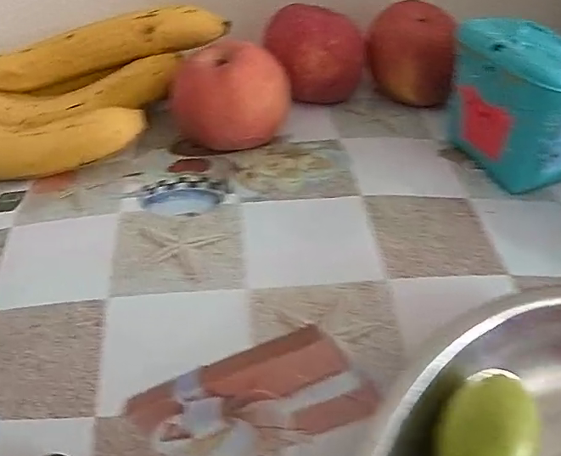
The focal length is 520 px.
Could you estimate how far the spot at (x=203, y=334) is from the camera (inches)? 8.6 in
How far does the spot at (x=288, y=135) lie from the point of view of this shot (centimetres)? 33.5 cm
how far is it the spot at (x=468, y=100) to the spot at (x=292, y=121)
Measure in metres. 0.117 m
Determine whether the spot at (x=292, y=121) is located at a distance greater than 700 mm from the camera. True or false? false
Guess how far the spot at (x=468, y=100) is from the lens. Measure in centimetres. 29.3 cm
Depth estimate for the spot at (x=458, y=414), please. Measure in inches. 6.4 in
